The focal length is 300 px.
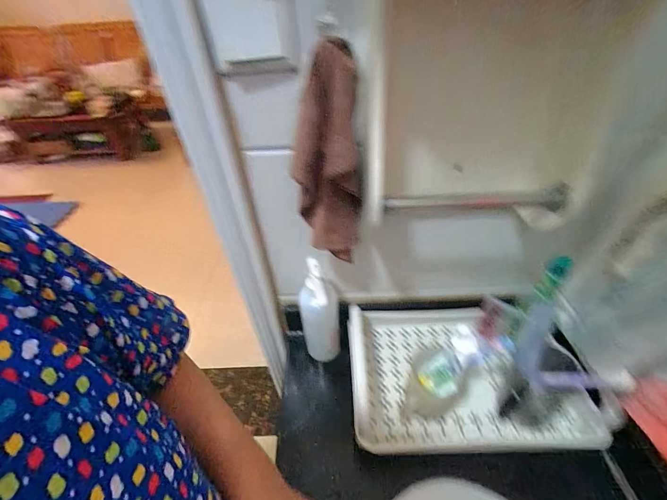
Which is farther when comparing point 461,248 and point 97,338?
point 461,248

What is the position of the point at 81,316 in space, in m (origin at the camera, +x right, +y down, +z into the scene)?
(-0.185, 0.049, 0.223)

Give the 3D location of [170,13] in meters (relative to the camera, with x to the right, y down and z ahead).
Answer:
(-0.153, -0.221, 0.284)

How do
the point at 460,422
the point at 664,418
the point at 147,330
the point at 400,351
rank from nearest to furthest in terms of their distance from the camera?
the point at 147,330 < the point at 664,418 < the point at 460,422 < the point at 400,351

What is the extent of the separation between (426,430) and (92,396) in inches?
17.39

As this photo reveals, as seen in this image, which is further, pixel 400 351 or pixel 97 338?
pixel 400 351

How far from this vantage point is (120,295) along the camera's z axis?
0.27 metres

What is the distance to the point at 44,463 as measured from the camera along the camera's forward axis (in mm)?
162

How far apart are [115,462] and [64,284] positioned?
0.406 ft

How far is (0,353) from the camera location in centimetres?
16.7

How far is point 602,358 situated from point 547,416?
14.0cm

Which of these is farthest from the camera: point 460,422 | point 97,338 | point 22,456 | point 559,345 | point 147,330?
point 460,422

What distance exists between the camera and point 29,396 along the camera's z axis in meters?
0.17

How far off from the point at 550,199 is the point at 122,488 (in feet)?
1.57

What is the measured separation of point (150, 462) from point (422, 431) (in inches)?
15.43

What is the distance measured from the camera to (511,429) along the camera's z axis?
451 mm

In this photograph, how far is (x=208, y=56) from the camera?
31.2 centimetres

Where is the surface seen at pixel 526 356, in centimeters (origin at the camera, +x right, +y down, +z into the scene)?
(29.5, 16.3, 46.4)

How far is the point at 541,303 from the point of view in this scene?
16.77 inches

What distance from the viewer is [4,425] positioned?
0.15 meters

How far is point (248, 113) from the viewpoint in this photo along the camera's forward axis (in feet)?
1.20

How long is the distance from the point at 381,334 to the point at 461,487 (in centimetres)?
25.6

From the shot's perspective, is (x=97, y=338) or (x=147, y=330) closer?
(x=97, y=338)
